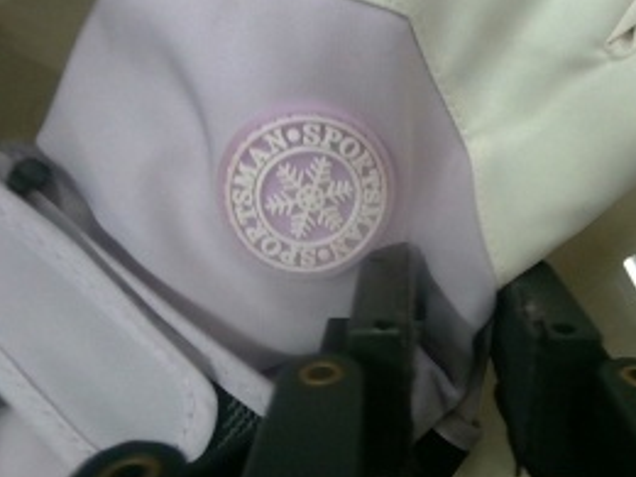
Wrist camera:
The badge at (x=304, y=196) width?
~2.6 centimetres
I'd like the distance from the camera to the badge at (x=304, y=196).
~8.7 centimetres
